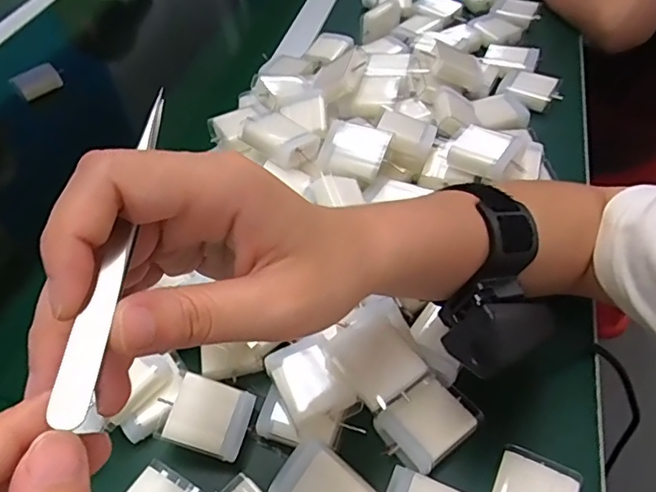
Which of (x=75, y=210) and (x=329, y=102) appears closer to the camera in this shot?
(x=75, y=210)

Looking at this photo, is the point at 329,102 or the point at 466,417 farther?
the point at 329,102

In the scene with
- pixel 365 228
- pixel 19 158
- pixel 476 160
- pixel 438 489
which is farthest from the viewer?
pixel 19 158

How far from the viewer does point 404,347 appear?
321mm

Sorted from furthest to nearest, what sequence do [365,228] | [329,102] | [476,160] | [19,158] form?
[19,158], [329,102], [476,160], [365,228]

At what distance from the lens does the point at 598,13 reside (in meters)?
0.62

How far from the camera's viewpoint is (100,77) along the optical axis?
1.66 meters

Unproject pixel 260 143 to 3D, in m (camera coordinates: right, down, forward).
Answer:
(-0.052, -0.077, 0.417)

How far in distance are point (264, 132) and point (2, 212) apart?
0.87 meters

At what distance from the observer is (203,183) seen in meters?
0.16

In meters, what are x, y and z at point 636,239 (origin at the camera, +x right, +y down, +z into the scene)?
(0.165, -0.003, 0.301)

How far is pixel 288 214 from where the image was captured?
0.598 ft

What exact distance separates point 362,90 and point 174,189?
367mm

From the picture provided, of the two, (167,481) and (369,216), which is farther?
(167,481)

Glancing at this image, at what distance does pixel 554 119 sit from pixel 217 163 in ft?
1.48

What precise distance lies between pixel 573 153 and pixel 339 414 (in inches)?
13.72

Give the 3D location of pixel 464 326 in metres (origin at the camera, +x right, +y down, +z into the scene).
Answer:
(0.069, 0.042, 0.282)

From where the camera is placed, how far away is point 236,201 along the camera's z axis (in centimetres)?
17.0

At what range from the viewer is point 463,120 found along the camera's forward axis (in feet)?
1.55

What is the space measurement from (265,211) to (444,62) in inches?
15.78

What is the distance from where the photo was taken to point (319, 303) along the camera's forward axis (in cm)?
18.5

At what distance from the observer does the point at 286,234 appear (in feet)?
0.59

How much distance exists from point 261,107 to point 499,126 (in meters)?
0.22
